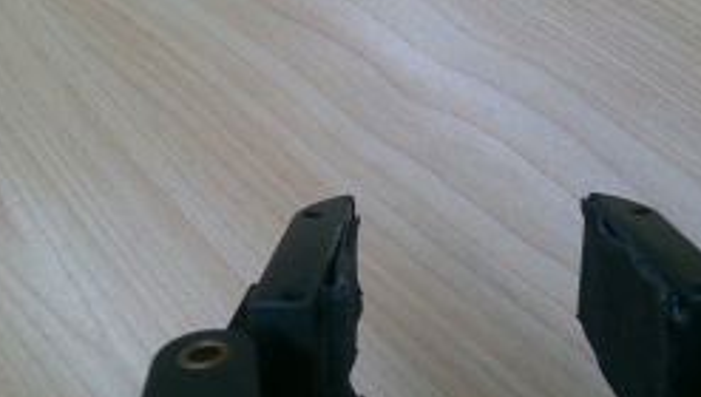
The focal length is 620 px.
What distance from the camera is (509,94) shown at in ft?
0.57

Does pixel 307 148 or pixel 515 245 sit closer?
pixel 515 245

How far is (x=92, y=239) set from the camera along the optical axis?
18.1 centimetres

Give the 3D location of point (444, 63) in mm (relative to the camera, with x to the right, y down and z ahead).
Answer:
(28, -40, 183)

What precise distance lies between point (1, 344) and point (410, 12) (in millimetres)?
148

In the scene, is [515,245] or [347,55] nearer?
[515,245]

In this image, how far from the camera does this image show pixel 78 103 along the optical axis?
0.653ft

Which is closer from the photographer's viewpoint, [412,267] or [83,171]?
[412,267]

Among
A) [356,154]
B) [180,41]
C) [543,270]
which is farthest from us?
[180,41]

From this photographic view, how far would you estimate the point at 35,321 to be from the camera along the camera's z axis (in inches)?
6.92

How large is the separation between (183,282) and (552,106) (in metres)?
0.11

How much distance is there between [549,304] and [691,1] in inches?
4.10

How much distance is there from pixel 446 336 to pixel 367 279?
0.084 feet

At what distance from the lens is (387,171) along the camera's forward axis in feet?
0.57

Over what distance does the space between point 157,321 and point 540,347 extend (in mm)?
100

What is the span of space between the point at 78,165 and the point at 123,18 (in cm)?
5.2

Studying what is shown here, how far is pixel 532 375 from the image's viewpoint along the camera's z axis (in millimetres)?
148

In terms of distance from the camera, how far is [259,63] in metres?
0.19

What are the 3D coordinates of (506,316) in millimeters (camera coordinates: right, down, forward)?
(40, 30, 154)

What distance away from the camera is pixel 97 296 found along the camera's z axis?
0.575 feet

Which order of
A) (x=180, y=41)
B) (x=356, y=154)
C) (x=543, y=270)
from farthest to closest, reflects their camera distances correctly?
(x=180, y=41)
(x=356, y=154)
(x=543, y=270)

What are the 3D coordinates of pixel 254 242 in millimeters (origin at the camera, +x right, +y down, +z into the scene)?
(-26, 12, 173)

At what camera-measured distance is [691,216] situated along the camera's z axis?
154 millimetres
